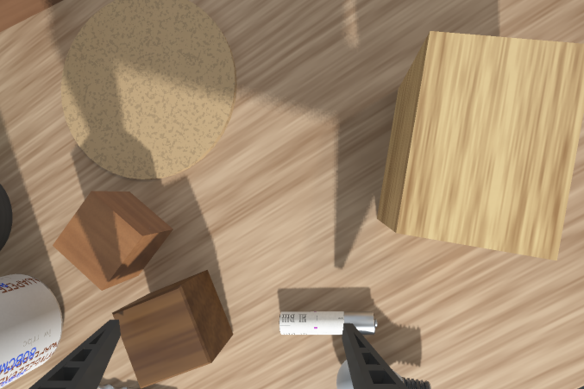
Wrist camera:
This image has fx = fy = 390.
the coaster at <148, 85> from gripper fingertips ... 128 millimeters
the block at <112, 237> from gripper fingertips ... 67 millimeters
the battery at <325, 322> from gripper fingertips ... 44 millimeters
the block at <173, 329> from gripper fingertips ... 25 millimeters
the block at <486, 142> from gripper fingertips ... 119 millimeters
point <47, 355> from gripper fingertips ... 113 millimeters
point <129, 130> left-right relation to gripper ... Left
